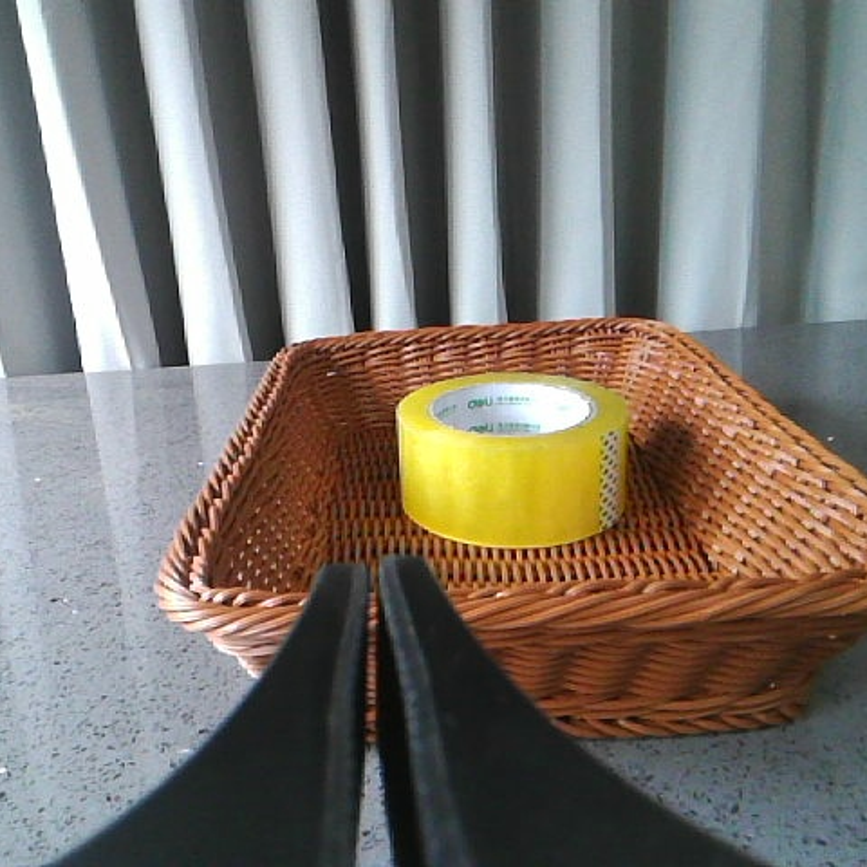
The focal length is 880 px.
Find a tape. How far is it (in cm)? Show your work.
Position in the image: (512, 459)
Edge pixels: (400, 459), (625, 459)
Span in the image = 625 - 400 = 225 px
Physical span: about 10.5 cm
Depth = focal length * physical span / span in the image = 880 * 10.5 / 225 = 41.1 cm
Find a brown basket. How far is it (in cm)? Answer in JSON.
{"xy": [754, 559], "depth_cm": 35.1}
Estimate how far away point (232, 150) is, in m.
0.754
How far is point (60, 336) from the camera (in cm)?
80.7
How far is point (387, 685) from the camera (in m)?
0.095
